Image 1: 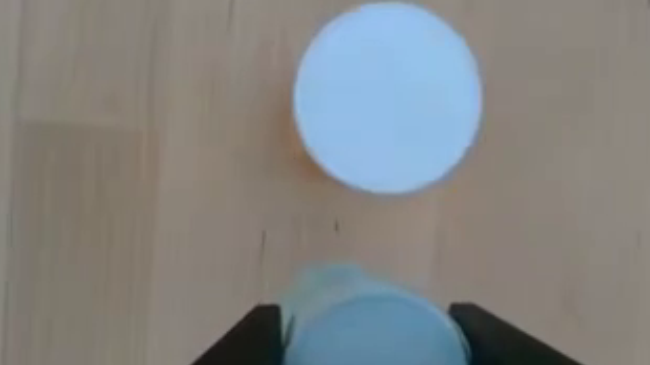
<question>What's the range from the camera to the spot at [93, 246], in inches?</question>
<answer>8.5</answer>
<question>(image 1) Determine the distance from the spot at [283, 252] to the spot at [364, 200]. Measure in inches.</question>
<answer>1.2</answer>
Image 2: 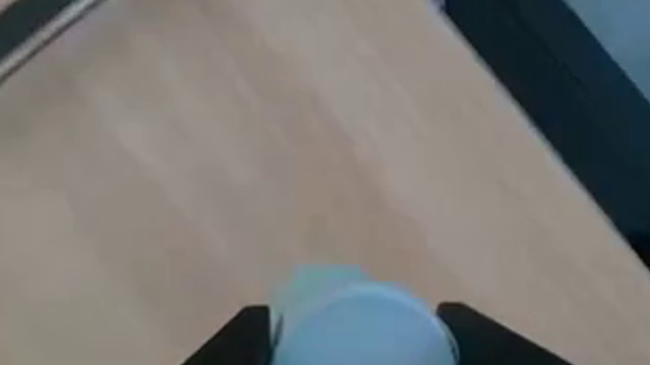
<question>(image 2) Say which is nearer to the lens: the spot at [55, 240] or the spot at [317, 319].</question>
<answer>spot at [317, 319]</answer>
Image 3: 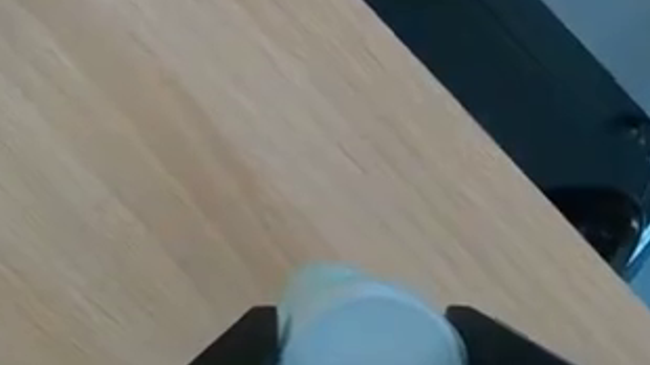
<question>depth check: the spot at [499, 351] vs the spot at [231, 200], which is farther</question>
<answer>spot at [231, 200]</answer>
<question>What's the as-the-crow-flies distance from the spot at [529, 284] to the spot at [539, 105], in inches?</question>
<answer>20.0</answer>
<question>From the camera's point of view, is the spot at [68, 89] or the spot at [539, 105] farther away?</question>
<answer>spot at [539, 105]</answer>
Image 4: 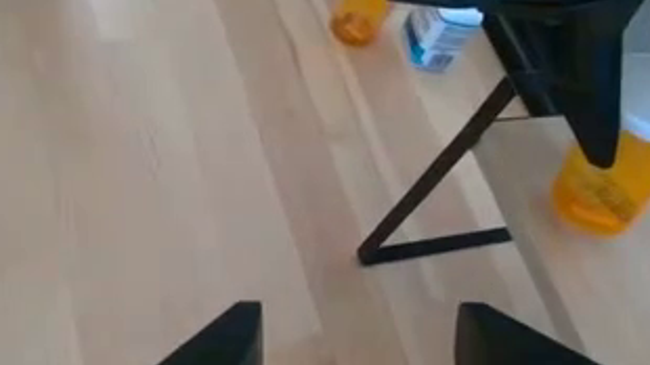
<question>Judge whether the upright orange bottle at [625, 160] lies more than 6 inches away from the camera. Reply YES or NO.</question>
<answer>YES.</answer>
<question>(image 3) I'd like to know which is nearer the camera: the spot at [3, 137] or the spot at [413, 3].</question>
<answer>spot at [3, 137]</answer>
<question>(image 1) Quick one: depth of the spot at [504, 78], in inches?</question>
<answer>9.1</answer>
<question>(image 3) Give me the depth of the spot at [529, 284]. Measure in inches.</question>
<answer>7.3</answer>
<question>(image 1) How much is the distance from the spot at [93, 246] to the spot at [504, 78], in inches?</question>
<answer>5.8</answer>
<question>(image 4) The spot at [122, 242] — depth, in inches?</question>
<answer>15.6</answer>
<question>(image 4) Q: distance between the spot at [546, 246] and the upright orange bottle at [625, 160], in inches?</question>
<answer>2.1</answer>
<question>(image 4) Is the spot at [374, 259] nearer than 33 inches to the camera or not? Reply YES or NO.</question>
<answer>YES.</answer>
